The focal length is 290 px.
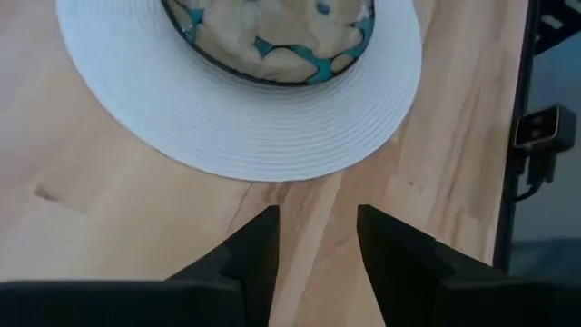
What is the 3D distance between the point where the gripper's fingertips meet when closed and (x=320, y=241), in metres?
0.161

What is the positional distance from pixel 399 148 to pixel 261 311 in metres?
0.268

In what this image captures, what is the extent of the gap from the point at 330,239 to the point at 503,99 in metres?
0.290

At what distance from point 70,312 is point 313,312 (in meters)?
0.242

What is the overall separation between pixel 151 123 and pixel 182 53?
73mm

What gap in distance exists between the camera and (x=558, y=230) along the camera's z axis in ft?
1.094

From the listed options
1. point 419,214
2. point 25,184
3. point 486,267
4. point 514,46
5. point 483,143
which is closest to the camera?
point 486,267

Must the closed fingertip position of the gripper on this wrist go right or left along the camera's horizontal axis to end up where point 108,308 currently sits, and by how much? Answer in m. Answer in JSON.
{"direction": "left", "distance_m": 0.032}

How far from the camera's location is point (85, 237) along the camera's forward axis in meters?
0.218

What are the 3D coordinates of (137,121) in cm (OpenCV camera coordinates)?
(-13.0, -3.8, 24.5)

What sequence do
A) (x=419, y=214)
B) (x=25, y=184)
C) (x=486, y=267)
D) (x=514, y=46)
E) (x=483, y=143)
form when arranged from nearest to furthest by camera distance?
(x=486, y=267) → (x=25, y=184) → (x=419, y=214) → (x=483, y=143) → (x=514, y=46)

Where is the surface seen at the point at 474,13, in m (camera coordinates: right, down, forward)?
(0.242, -0.205, 0.389)

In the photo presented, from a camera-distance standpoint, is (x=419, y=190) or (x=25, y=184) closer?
(x=25, y=184)

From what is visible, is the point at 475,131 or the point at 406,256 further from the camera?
the point at 475,131

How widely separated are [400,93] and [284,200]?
178 mm

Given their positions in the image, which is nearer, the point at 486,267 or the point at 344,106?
the point at 486,267

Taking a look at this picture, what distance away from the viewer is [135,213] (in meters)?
0.230

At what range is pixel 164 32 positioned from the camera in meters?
0.269

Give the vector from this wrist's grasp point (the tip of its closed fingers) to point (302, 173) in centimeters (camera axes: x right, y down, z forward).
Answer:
(-0.1, -1.3, 16.2)

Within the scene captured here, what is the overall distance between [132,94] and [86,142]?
5.3cm

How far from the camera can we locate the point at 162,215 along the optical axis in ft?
0.771

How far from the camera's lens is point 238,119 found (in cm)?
26.7

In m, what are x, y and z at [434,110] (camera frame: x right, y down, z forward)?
(0.160, -0.063, 0.332)

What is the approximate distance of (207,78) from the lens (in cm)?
26.9

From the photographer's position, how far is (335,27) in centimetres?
30.7

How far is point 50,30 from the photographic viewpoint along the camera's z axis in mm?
246

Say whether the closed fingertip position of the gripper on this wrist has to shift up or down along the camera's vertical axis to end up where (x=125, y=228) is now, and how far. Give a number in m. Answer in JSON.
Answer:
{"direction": "down", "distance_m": 0.029}
